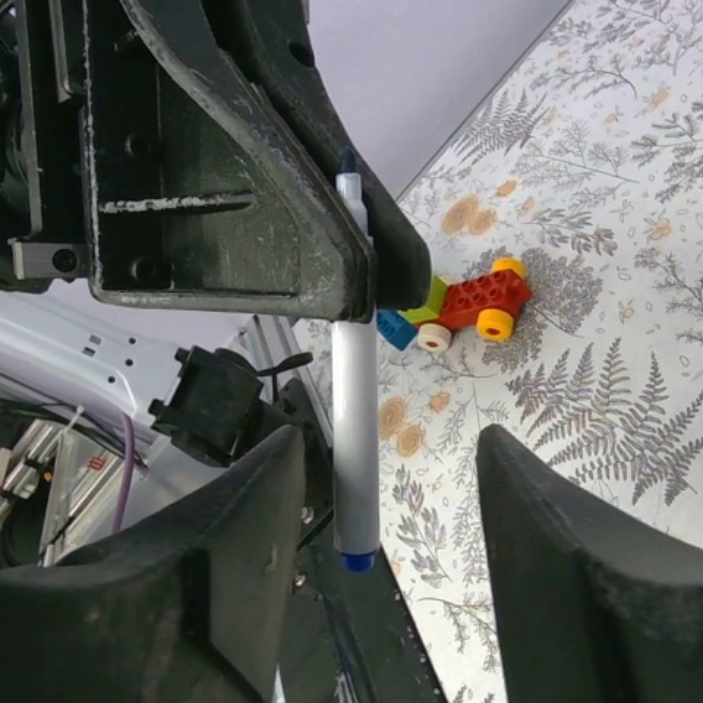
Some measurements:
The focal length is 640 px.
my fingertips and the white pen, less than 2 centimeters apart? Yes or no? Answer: no
